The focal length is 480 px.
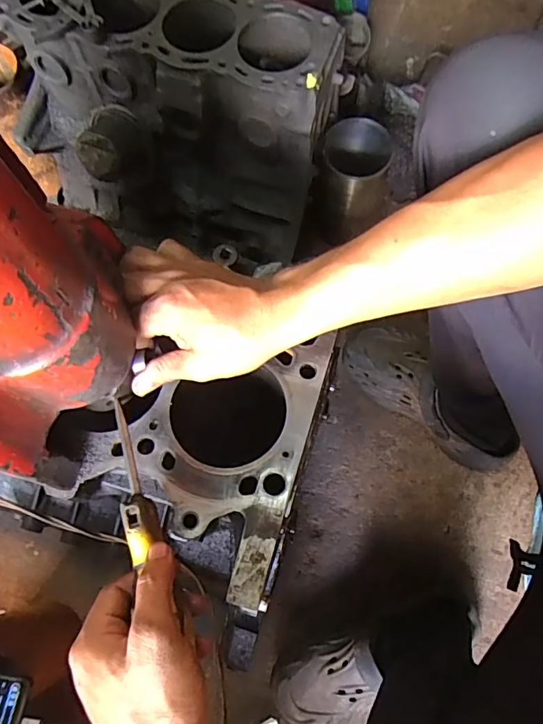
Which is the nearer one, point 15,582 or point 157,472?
point 157,472

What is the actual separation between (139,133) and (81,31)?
116 mm

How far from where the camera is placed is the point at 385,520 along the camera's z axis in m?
0.642

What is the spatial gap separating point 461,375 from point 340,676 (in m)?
0.380

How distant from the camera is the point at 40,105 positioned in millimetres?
718

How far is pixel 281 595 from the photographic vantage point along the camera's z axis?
0.627 meters

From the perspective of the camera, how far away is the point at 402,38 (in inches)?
37.61

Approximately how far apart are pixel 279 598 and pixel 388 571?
0.501ft

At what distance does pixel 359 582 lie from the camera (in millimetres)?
608

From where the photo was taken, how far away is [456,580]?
1.978ft

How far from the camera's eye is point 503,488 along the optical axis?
0.650m

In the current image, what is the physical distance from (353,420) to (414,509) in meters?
0.149

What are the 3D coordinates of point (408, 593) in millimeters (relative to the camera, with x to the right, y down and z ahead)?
(179, 302, 593)

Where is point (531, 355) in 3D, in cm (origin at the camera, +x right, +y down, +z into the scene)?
(20.5, -0.4, 37.5)

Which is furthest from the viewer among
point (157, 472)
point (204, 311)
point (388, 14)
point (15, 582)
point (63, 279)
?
point (388, 14)

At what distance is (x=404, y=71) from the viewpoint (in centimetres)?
94.5

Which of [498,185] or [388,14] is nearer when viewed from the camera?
[498,185]

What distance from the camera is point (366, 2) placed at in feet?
2.965

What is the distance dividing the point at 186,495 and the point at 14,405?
0.138 m

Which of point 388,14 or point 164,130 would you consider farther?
point 388,14

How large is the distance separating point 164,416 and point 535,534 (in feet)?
1.798

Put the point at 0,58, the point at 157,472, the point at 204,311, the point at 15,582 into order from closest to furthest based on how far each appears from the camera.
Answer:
the point at 204,311
the point at 157,472
the point at 15,582
the point at 0,58

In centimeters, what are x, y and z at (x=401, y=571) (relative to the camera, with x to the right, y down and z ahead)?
(17.5, 28.2, 61.4)
